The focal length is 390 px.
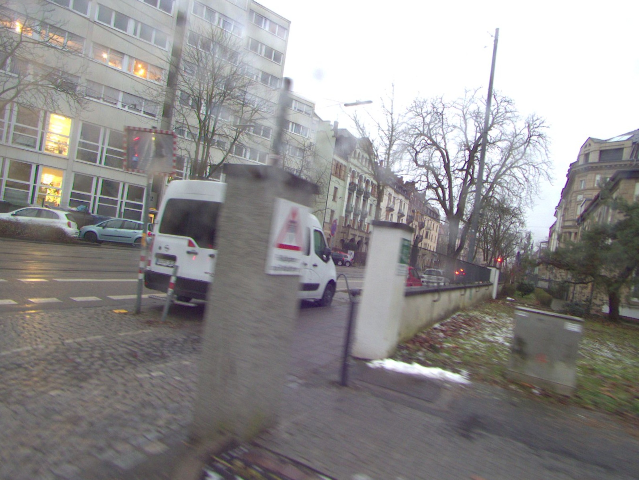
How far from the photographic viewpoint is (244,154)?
4383 centimetres

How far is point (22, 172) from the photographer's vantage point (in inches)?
1295

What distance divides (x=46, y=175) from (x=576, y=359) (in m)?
34.3

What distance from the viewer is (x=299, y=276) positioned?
3070mm

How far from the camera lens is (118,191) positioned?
36.0 metres

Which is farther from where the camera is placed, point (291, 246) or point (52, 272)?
point (52, 272)

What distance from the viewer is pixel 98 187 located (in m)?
31.4

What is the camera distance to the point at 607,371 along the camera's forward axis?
614 centimetres

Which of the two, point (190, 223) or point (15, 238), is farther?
point (15, 238)

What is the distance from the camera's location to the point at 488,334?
8389 mm

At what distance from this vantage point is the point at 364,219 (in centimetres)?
7025

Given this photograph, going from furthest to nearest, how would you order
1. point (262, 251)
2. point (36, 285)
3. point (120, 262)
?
point (120, 262) → point (36, 285) → point (262, 251)

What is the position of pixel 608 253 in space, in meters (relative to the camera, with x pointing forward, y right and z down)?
(15.46, 11.81, 0.50)

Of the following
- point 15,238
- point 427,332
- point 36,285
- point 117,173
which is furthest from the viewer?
point 117,173

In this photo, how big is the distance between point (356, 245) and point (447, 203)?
25499 millimetres

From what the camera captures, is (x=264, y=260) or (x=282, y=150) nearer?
(x=264, y=260)

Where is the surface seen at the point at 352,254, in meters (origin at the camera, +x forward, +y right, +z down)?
(55.23, 4.74, 1.92)

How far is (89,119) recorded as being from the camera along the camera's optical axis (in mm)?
30785

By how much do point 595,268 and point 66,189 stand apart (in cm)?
3377

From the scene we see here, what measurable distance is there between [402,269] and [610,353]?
21.1 feet

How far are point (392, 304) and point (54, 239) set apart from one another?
62.7 ft

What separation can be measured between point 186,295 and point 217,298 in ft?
1.79

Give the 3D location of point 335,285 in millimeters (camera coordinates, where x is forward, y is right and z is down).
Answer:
(11481, 482, 1273)
